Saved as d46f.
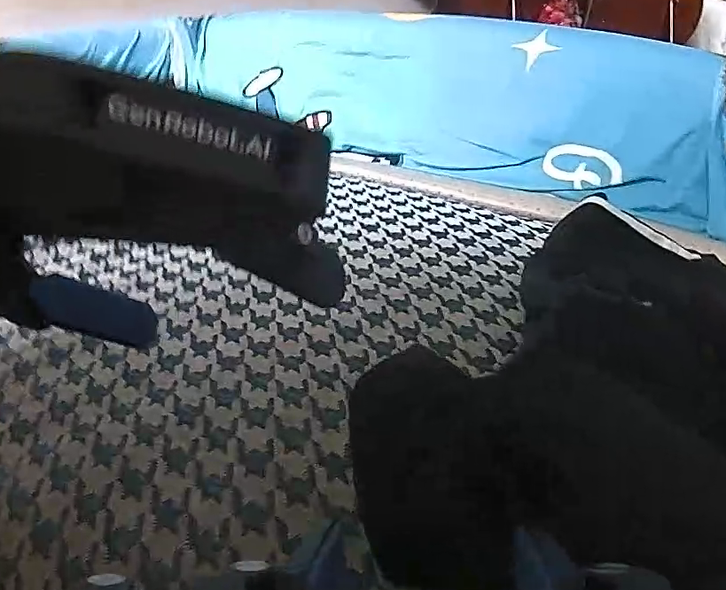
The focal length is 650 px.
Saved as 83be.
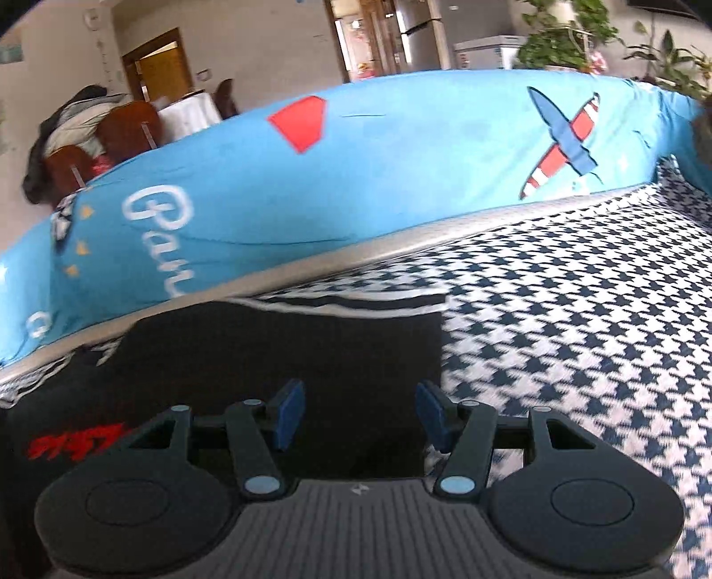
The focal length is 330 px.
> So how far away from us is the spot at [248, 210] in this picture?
The spot at [248, 210] sits about 31.2cm away.
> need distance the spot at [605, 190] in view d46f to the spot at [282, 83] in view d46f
That's roughly 42.0cm.
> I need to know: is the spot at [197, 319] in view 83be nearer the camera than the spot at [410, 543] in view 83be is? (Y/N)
N
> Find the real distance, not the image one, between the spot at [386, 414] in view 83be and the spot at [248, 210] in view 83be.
Around 24.2cm.
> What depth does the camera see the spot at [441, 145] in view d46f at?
Depth: 64.7cm.
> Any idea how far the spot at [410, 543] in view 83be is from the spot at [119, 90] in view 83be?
346.0cm or so.
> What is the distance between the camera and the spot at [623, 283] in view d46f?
I'd estimate 37.9cm.
